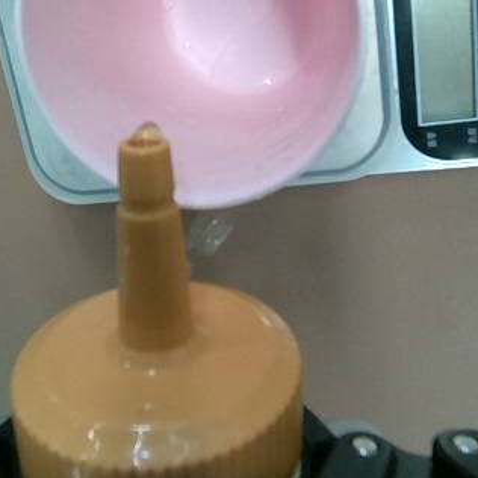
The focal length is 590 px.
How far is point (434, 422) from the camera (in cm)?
27.8
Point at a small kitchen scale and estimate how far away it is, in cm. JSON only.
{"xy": [472, 32], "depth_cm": 20.3}
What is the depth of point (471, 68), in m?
0.207
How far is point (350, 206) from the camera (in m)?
0.253
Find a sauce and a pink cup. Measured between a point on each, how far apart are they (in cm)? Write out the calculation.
Sauce: pixel (156, 395), depth ≈ 9.9 cm
Pink cup: pixel (185, 20), depth ≈ 20.4 cm
Offset across the image ≈ 9.1 cm
Depth offset = 20.4 - 9.9 = 10.5 cm
Distance = sqrt(offset across the image^2 + depth offset^2) = sqrt(9.1^2 + 10.5^2) = 13.9 cm
